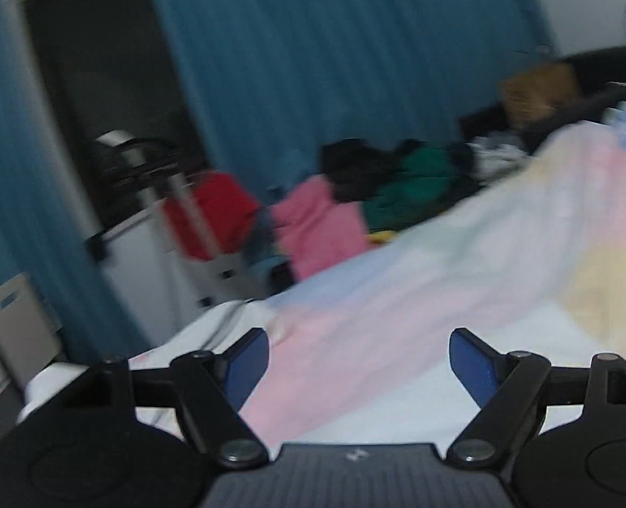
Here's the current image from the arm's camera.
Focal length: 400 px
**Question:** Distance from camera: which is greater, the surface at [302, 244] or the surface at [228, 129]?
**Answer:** the surface at [228, 129]

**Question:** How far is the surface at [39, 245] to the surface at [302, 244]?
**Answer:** roughly 1419 mm

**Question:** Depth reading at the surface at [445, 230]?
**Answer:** roughly 530 mm

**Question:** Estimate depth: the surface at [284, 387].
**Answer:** roughly 394 mm

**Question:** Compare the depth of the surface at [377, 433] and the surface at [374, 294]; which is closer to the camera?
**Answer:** the surface at [377, 433]

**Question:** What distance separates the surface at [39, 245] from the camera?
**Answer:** roughly 1688 mm

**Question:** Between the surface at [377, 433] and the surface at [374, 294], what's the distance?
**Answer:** roughly 215 mm

